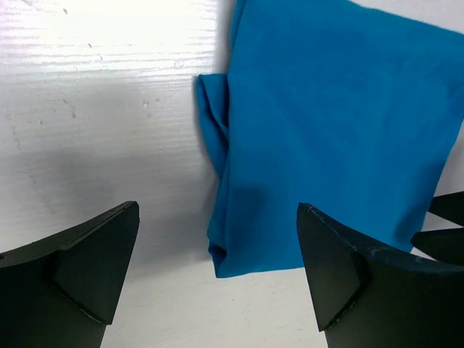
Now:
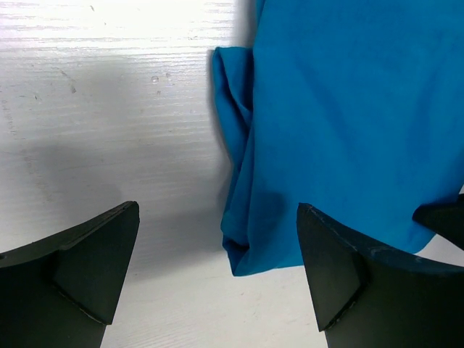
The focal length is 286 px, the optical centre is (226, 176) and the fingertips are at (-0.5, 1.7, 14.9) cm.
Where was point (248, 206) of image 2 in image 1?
[225, 212]
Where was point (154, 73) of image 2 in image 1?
[144, 98]
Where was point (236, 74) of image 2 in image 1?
[216, 97]
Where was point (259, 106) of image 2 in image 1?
[234, 123]
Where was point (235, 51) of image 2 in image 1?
[215, 77]
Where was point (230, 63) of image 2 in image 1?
[211, 88]
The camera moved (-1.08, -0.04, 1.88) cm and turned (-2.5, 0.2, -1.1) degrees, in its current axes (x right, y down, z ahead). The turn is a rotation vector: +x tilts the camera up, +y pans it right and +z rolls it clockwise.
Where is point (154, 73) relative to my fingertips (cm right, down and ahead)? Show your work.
Same point in image 1: (144, 98)
Lens distortion: small, but there's too little parallax to triangulate reliably
Depth by eye ≈ 15.9 cm
Right of the camera = (x − centre x) × depth / focal length = (154 − 226) × 15.9 / 286 = -4.0 cm
Down from the camera = (y − centre y) × depth / focal length = (73 − 176) × 15.9 / 286 = -5.7 cm
From the fingertips = (right, down, depth) − fingertips = (-4.0, -5.7, 15.9) − (-0.5, 1.7, 14.9) = (-3.5, -7.4, 1.0) cm
Is that point where the fingertips would close? no
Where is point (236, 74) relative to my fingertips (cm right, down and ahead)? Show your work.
Same point in image 1: (216, 97)
Lens distortion: small
Without the rotation = (216, 97) rotated by (2.5, -0.2, 1.1) degrees = (217, 83)
Shift in x = 217 − 236 = -19 px
Pixels from centre = 217 − 226 = -9 px
Depth = (focal length × move right − pixels from centre × move ahead) / shift = (286 × (-1.08) − (-9) × 1.88) / (-19) = (-308.88 − (-16.92)) / (-19) = -291.96 / (-19) = 15.4 cm
Right of the camera = (x − centre x) × depth / focal length = (236 − 226) × 15.4 / 286 = 0.5 cm
Down from the camera = (y − centre y) × depth / focal length = (74 − 176) × 15.4 / 286 = -5.5 cm
From the fingertips = (right, down, depth) − fingertips = (0.5, -5.5, 15.4) − (-0.5, 1.7, 14.9) = (1.0, -7.2, 0.5) cm
Is that point where the fingertips would close? no
